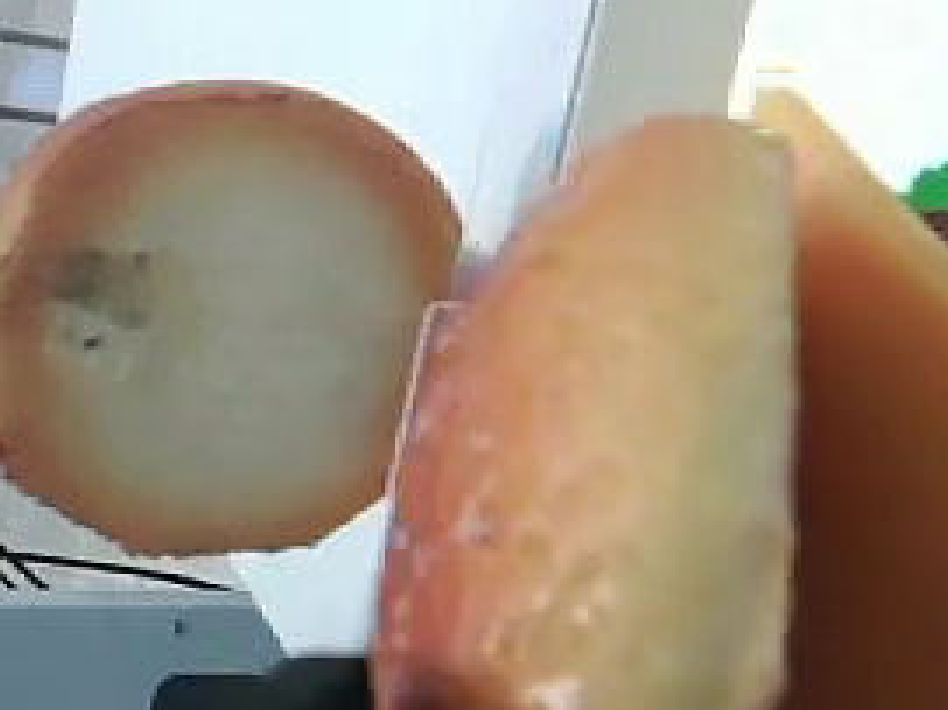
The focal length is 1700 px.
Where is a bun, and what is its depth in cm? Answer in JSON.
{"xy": [204, 271], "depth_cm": 31.5}
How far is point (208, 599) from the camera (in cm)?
95.2
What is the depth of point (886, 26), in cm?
25.3
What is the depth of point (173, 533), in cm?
32.9
